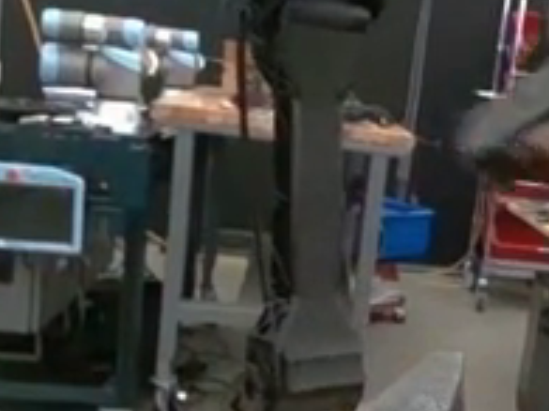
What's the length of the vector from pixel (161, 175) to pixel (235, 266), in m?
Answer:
0.778m
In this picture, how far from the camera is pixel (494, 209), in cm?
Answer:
364.1cm
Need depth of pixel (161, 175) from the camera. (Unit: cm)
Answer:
276.3cm
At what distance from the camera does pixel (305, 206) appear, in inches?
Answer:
25.3in
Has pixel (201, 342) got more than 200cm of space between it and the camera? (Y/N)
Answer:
Y
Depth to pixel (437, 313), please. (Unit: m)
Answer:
3.801m
